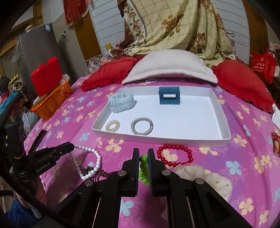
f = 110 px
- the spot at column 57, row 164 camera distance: 10 inches.
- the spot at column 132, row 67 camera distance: 20 inches.
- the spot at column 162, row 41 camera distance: 28 inches.
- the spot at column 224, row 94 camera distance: 12 inches.
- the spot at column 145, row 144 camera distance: 10 inches.
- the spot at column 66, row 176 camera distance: 8 inches.
